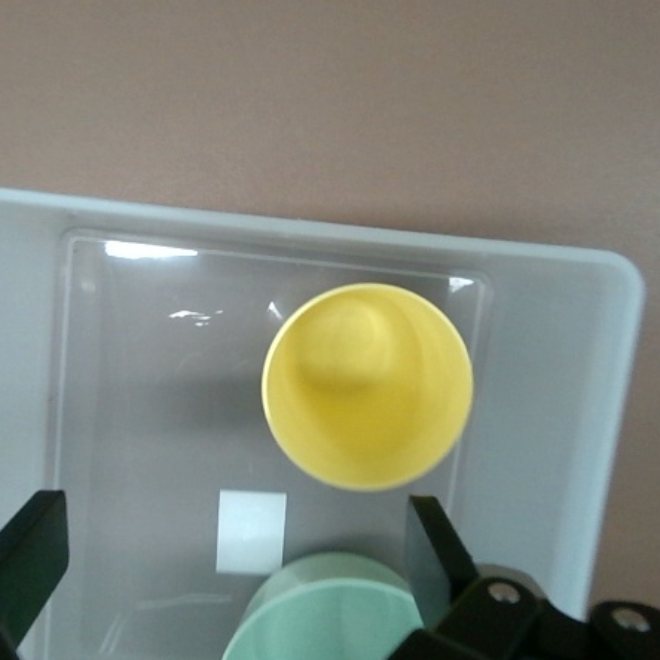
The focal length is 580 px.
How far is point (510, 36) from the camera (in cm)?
28.0
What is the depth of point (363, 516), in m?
0.308
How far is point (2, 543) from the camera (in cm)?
12.1
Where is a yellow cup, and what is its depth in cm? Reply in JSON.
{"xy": [367, 369], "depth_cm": 28.8}
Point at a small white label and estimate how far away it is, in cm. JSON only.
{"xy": [251, 518], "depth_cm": 30.7}
